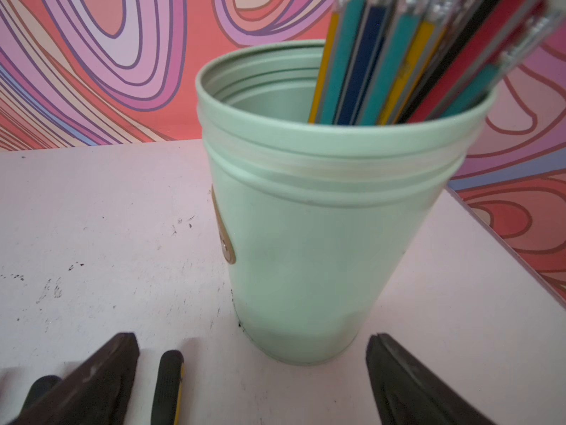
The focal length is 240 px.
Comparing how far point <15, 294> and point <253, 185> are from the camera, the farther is point <15, 294>.
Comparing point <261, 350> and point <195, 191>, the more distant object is point <195, 191>.
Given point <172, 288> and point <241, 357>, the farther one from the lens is point <172, 288>.
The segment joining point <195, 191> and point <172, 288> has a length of 0.13 metres.
